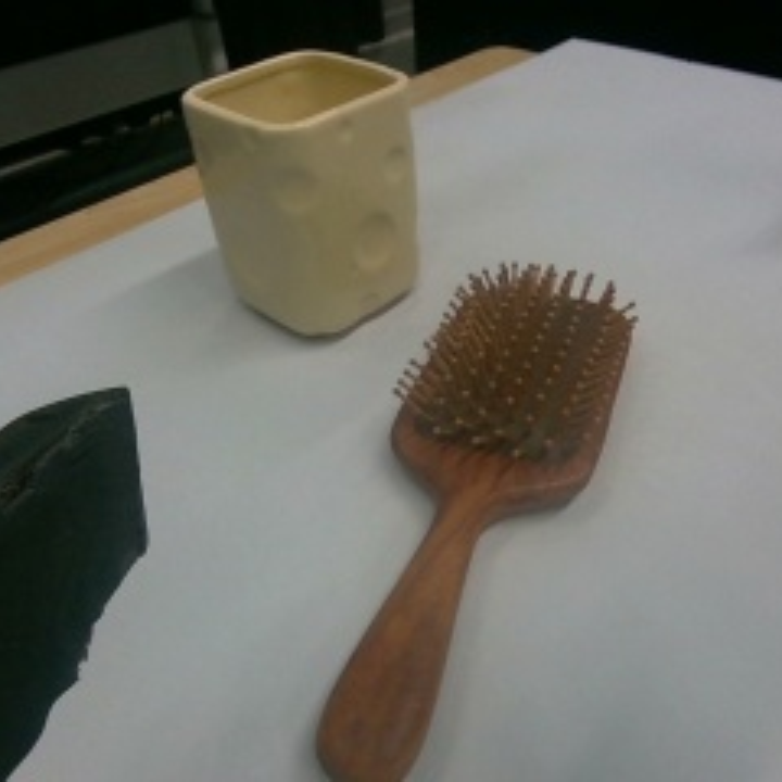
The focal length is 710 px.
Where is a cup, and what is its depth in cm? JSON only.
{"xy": [301, 138], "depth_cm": 28.6}
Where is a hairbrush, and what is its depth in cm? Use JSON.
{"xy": [496, 431], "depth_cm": 27.3}
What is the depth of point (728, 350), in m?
0.338
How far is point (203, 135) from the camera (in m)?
0.315
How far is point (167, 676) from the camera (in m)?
0.231
